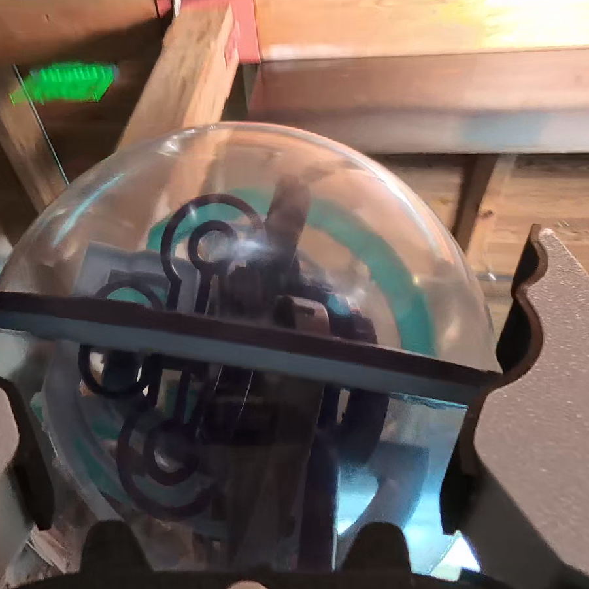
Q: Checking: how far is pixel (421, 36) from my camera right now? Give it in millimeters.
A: around 1758mm
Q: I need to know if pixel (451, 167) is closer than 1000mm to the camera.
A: no
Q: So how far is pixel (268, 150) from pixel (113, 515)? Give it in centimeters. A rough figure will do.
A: around 10cm
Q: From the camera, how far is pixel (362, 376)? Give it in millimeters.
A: around 107mm
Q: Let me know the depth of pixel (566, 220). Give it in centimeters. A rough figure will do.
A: around 315cm
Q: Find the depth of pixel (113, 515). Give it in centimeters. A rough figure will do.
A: around 12cm
